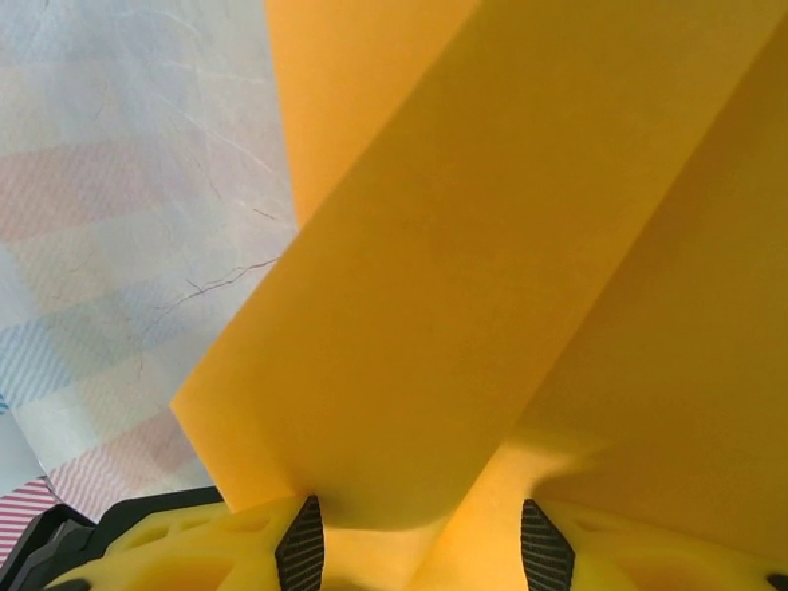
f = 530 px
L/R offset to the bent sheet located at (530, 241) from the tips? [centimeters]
Right 1.3 cm
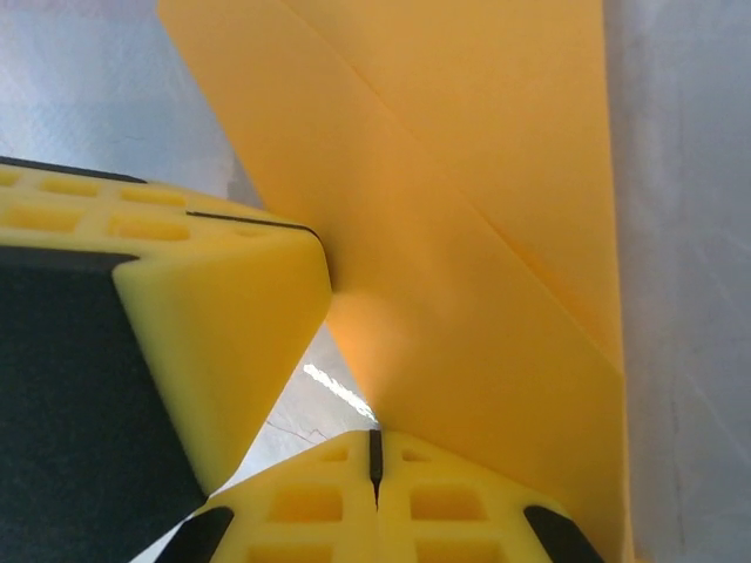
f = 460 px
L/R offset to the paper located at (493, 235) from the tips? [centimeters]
Right 1.6 cm
